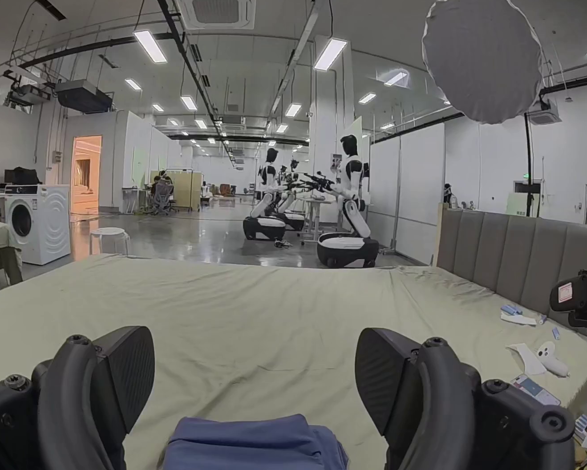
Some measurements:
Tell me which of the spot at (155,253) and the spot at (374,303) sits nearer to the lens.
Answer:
That would be the spot at (374,303).
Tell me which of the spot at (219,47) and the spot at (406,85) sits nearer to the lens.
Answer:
Pretty sure it's the spot at (219,47).
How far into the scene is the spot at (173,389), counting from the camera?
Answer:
I'd estimate 0.37 m.
